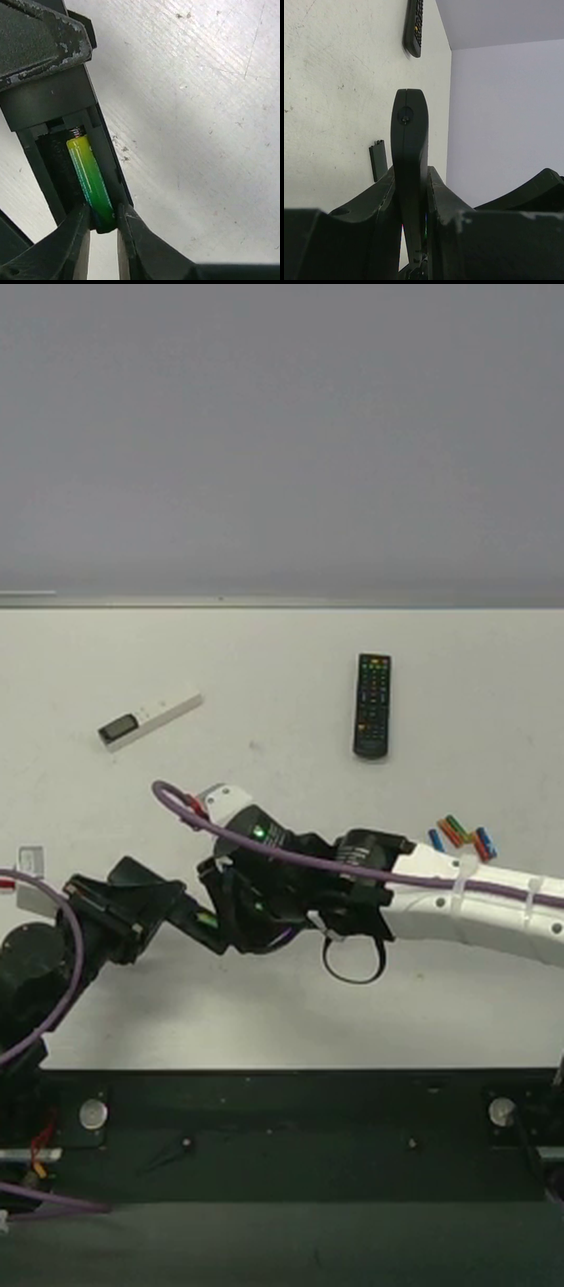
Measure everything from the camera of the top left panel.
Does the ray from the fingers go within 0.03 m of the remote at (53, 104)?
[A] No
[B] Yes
A
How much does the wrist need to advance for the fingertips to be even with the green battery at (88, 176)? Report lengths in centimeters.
0.6 cm.
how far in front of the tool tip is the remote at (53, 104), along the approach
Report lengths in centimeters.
2.2 cm.
